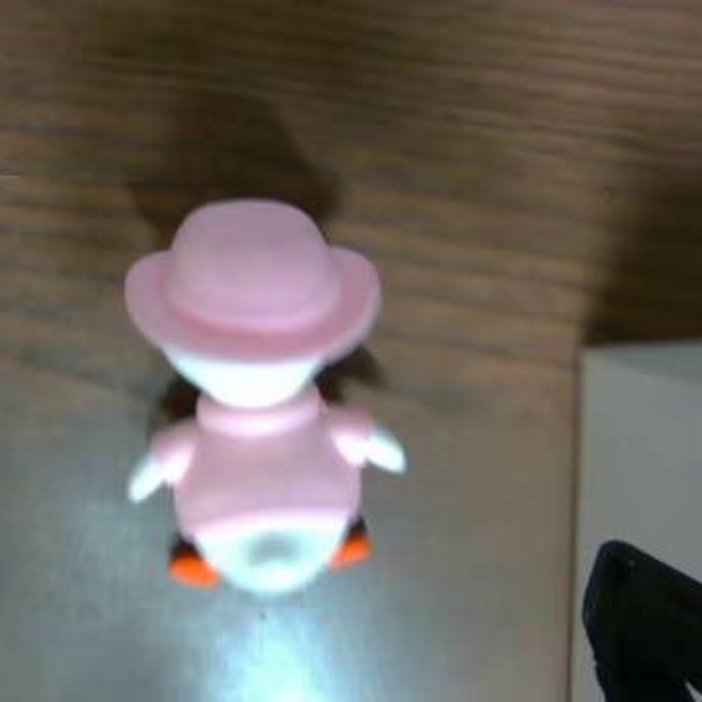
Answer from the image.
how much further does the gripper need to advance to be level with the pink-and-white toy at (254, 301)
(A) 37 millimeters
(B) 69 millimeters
B
